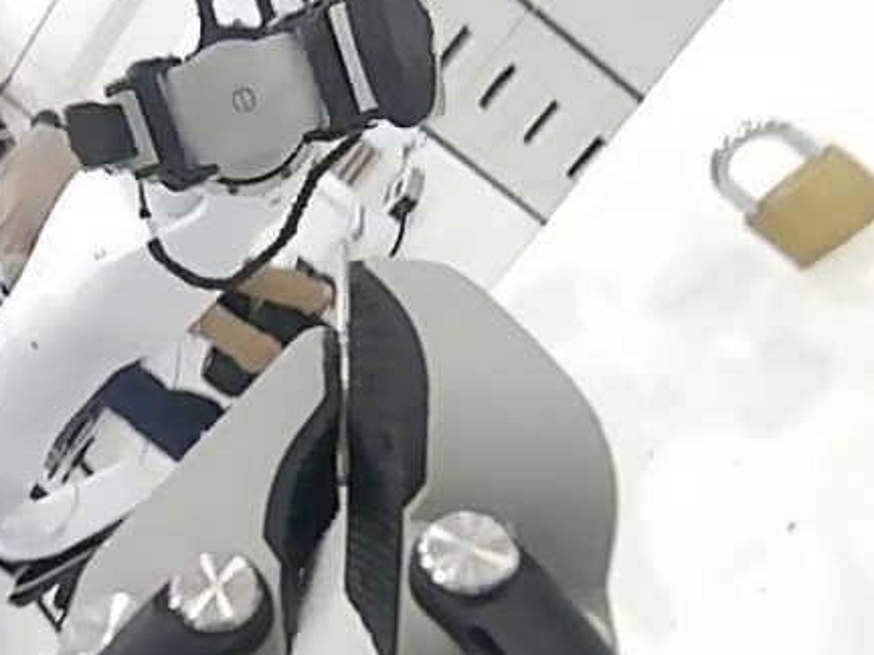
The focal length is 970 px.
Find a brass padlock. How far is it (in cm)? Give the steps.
Pixel: (824, 199)
Edge pixels: (757, 234), (828, 146)
Size in pixels = √((828 − 757)² + (234 − 146)²) = 113 px
Actual size ≈ 4.1 cm
Distance from the camera = focal length × actual size / size in pixels = 970 × 4.1 / 113 = 35.2 cm
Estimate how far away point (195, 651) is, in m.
0.081
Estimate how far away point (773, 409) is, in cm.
35.6
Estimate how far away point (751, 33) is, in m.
0.542
